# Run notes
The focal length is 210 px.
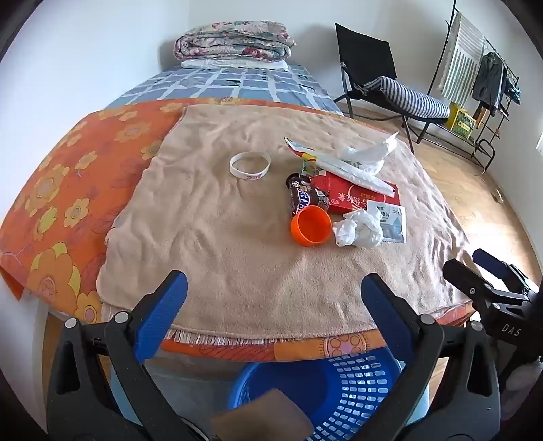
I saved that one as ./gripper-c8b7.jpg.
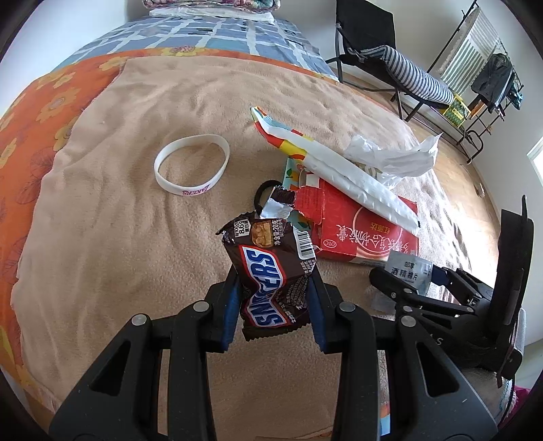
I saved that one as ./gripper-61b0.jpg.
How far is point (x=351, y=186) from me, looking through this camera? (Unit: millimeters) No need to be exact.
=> Roughly 171 mm from the viewpoint.
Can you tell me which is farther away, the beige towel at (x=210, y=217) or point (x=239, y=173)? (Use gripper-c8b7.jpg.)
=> Point (x=239, y=173).
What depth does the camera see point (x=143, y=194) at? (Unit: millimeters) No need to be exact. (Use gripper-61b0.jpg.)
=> Roughly 149 mm.
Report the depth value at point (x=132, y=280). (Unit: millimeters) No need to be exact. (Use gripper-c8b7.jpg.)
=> 192 mm.
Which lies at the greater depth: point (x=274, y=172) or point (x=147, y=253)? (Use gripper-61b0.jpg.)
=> It's point (x=274, y=172).
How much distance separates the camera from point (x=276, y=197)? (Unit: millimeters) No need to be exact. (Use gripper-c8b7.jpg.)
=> About 298 mm.
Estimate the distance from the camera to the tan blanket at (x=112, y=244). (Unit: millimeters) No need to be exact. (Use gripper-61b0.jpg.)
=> It's 124 mm away.
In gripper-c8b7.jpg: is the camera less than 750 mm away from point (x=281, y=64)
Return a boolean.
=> false
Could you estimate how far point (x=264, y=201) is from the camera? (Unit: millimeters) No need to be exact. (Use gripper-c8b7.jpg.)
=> That's 289 mm.
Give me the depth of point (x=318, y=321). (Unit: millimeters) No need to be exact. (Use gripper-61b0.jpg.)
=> Depth: 77 mm.
